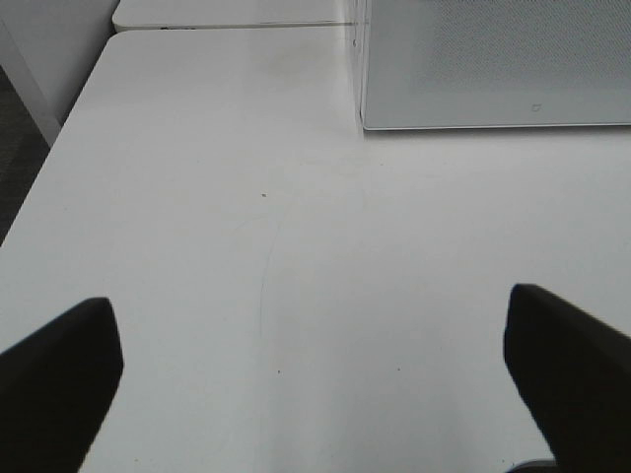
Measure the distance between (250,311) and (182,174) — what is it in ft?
0.611

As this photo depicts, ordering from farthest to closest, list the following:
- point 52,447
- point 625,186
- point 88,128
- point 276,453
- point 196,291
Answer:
point 88,128 > point 625,186 > point 196,291 > point 276,453 > point 52,447

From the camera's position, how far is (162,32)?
71.1 centimetres

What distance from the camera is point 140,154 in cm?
54.3

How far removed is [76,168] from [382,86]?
1.106ft

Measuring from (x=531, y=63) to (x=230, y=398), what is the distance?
0.405 metres

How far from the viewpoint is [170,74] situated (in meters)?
0.640

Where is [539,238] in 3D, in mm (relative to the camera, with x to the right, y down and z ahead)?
(207, 22, 449)

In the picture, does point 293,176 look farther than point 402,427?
Yes

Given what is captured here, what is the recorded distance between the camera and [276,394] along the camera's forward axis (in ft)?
1.200

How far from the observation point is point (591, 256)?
43.5 cm

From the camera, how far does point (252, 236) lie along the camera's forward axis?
462 millimetres

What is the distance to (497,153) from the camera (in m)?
0.522

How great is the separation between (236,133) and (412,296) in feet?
0.914

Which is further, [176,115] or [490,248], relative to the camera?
[176,115]

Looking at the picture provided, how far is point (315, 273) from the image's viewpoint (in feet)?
1.421

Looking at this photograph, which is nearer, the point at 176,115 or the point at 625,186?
the point at 625,186

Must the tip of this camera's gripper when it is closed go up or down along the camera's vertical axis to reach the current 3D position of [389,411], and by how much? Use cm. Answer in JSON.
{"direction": "down", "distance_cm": 11.1}

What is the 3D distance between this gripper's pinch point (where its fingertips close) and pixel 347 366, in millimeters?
272

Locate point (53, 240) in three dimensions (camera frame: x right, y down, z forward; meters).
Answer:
(-0.248, 0.025, 0.468)

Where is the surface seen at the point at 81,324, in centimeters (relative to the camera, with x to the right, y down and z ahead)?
(-4.9, 2.3, 10.3)

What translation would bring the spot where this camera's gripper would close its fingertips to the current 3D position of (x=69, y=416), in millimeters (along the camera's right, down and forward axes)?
(-49, 9, -22)

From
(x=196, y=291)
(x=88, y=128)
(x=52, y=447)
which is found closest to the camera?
(x=52, y=447)

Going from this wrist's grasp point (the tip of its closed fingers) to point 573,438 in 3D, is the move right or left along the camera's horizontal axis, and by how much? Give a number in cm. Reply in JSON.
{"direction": "right", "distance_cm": 5.1}

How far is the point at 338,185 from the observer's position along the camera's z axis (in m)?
0.502

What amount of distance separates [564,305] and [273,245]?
0.361 metres

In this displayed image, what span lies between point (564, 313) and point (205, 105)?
0.549 meters
